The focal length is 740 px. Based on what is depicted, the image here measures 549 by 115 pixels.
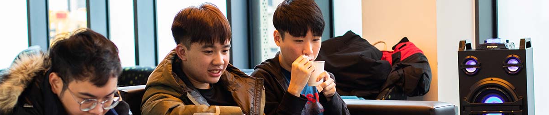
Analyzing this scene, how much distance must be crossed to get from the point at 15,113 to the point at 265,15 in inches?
157

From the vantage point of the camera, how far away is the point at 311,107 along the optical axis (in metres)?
2.60

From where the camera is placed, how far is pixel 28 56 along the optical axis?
1.75m

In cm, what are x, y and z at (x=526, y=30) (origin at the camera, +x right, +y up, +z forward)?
(149, 16, 431)

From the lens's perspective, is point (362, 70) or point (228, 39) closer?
point (228, 39)

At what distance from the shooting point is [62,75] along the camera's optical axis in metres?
1.69

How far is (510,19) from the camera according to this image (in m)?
4.41

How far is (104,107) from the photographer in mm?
1706

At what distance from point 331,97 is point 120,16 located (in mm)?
3981

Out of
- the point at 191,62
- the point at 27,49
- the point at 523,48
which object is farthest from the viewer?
the point at 27,49

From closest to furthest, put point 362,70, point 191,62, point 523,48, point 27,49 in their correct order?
point 191,62 < point 523,48 < point 362,70 < point 27,49

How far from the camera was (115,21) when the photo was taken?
6.20m

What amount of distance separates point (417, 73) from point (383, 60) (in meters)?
0.20

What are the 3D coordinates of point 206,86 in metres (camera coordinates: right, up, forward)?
(-0.22, -0.09, 2.38)

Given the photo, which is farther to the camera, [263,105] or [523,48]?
[523,48]

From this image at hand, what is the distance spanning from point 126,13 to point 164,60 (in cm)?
398

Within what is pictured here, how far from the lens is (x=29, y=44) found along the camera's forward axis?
6.54 m

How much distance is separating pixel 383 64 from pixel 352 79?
0.58 ft

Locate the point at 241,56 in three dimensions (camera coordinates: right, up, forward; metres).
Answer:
(-0.25, 0.01, 5.63)

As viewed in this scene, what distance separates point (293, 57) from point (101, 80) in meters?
0.98

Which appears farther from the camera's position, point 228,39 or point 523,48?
point 523,48

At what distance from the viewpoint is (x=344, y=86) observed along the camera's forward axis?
381 cm

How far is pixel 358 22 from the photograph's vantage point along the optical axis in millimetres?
4934
